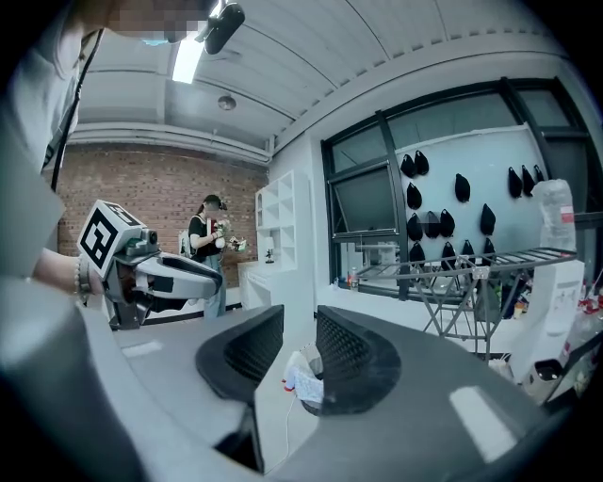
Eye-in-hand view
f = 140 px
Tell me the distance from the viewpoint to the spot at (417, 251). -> Approximately 113 cm.
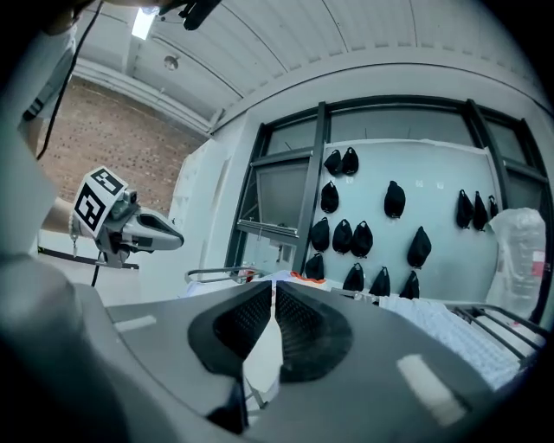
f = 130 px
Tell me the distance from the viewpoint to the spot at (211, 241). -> Approximately 136 cm.
